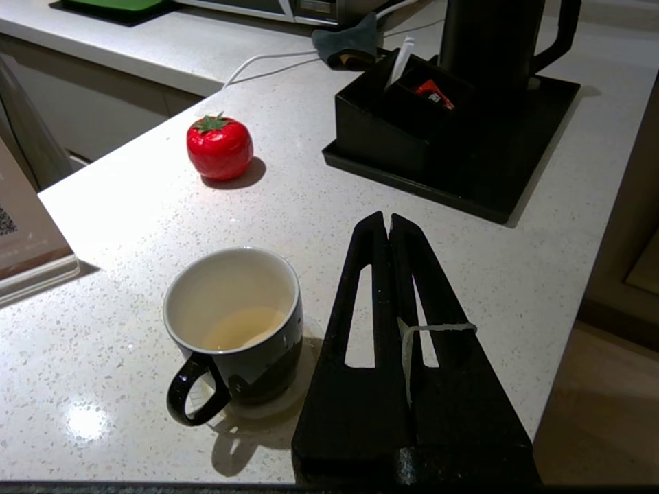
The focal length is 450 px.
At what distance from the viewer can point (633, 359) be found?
4.190ft

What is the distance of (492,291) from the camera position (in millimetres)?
405

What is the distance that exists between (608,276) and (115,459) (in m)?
1.302

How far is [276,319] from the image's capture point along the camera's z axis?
0.348m

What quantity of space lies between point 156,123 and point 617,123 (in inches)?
33.49

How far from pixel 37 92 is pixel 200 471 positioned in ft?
4.040

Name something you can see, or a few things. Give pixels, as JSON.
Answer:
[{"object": "little pale water", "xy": [244, 327]}]

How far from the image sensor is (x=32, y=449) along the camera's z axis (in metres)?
0.337

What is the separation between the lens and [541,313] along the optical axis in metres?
0.385

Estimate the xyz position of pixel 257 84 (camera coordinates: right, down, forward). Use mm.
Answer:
(-118, -266, 737)

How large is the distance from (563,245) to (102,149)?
3.734 ft

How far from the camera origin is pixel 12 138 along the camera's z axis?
4.662 feet

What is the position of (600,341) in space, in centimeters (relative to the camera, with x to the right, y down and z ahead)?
(82.3, 28.6, 132.4)

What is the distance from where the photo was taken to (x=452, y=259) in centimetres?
43.6

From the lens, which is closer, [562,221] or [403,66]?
[562,221]

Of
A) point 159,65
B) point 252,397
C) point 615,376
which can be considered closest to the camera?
point 252,397

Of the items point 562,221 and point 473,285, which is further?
point 562,221

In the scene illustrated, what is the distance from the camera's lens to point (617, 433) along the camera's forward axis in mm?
1133
